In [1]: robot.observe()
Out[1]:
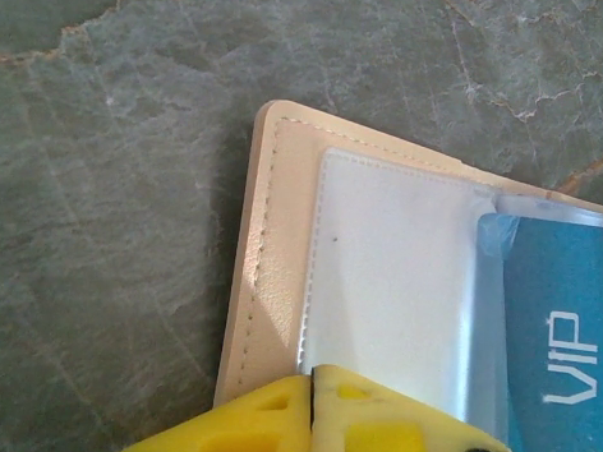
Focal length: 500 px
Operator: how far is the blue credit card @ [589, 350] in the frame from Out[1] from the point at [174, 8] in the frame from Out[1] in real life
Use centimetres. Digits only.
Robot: 11.4
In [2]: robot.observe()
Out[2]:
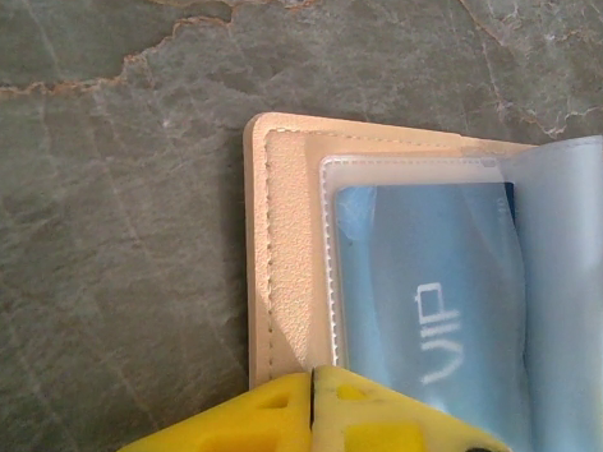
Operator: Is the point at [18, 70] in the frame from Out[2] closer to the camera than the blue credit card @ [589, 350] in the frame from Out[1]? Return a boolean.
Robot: True
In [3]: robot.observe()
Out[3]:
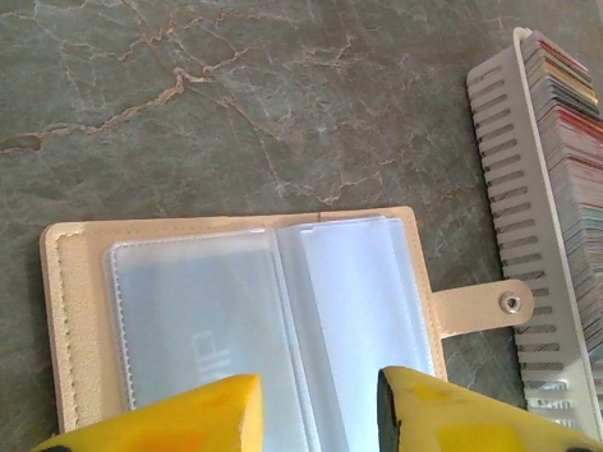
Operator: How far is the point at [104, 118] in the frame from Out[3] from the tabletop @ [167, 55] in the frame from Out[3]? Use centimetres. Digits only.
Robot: 3.6
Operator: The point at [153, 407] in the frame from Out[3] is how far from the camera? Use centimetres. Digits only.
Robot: 7.8
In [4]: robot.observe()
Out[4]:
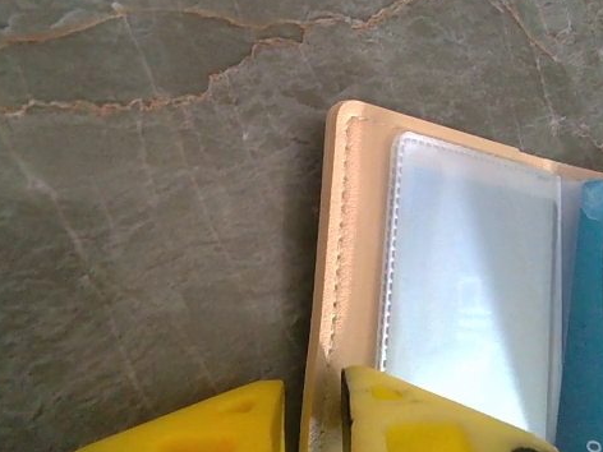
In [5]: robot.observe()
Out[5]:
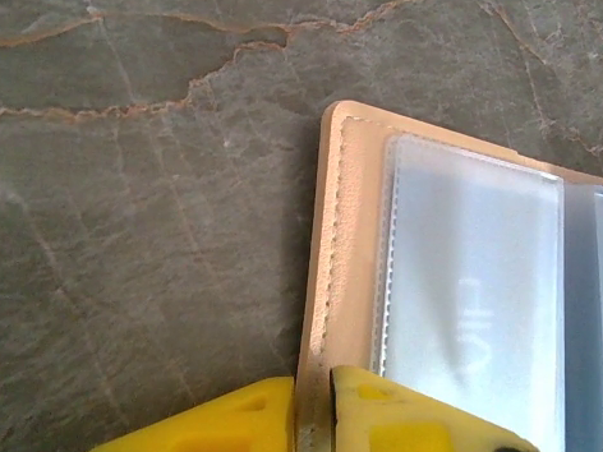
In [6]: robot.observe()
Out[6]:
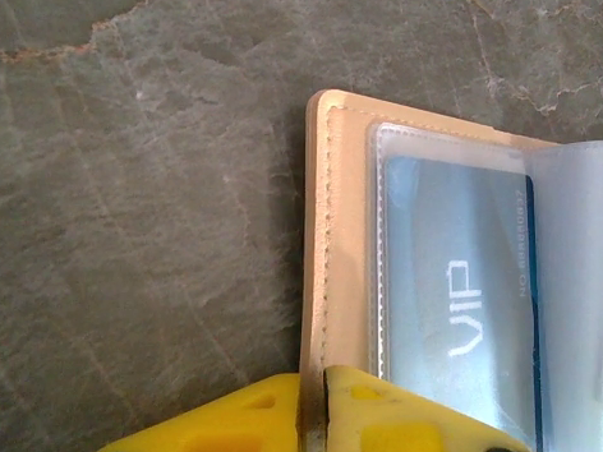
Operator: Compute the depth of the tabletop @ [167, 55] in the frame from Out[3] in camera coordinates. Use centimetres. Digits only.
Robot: 17.0
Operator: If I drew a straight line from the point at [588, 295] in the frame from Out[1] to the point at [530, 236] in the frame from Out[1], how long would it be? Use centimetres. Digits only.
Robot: 1.8
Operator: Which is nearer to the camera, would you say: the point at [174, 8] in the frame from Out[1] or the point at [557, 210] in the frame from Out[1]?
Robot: point at [174, 8] in the frame from Out[1]
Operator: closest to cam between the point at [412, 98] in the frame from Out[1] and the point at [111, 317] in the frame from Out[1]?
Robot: point at [111, 317] in the frame from Out[1]
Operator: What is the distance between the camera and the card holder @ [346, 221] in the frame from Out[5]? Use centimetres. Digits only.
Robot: 10.1
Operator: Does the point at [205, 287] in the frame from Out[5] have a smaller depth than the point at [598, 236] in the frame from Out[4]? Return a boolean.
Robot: True
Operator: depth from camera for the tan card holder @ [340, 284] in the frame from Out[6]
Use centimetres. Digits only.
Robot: 9.7
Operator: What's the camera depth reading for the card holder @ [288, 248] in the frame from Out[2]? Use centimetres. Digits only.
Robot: 9.4
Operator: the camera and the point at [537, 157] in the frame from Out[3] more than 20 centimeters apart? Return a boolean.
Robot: True
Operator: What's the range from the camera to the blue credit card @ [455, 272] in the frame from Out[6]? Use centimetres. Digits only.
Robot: 11.2
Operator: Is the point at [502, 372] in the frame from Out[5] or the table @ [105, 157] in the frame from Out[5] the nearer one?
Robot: table @ [105, 157] in the frame from Out[5]
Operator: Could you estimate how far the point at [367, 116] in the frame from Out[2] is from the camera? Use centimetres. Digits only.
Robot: 11.4
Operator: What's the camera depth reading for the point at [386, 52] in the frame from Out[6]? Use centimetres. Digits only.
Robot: 11.5
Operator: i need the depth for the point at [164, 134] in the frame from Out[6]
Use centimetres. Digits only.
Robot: 8.6
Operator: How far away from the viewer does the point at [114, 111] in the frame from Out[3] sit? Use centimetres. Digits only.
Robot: 15.3
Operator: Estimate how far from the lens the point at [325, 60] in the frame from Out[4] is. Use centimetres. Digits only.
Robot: 10.7
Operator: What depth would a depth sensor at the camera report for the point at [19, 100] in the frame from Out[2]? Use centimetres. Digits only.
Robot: 7.7
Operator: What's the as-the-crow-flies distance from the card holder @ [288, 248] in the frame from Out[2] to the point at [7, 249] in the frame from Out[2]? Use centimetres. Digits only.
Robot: 4.5
